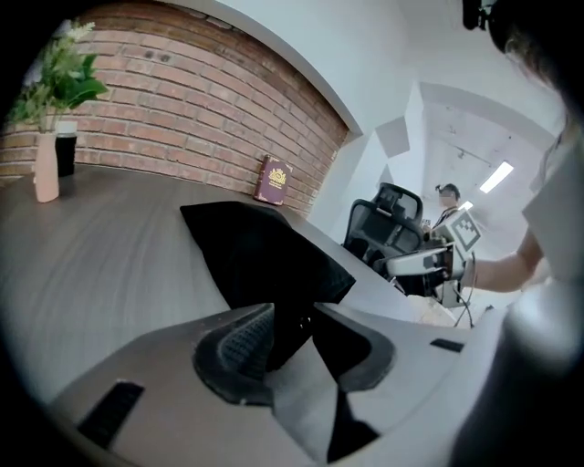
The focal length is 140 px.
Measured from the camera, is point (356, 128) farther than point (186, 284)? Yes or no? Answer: yes
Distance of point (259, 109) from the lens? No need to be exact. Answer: 493 mm
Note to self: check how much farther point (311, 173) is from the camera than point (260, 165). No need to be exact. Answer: 222 mm
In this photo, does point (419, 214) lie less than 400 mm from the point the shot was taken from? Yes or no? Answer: no
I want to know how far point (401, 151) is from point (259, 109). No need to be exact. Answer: 1132 mm
